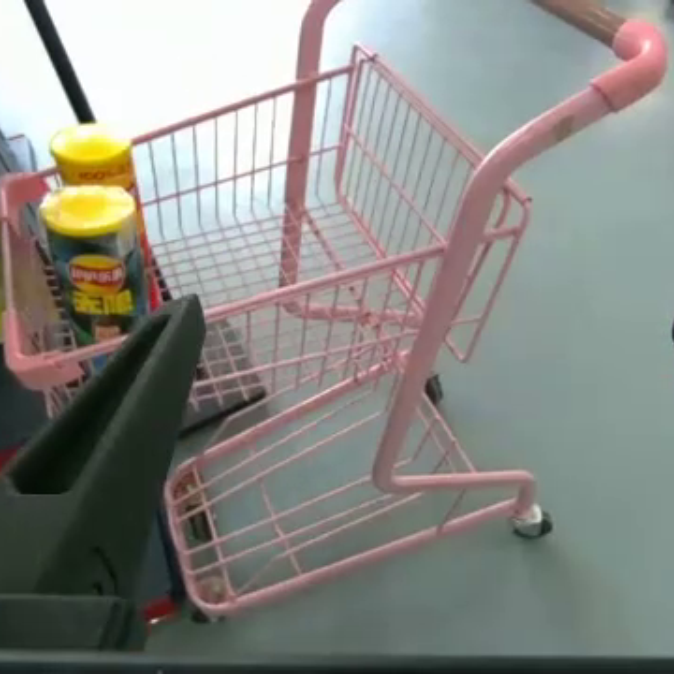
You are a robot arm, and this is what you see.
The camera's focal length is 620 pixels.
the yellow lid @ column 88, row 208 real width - 0.07 m.
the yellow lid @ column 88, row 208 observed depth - 0.48 m.
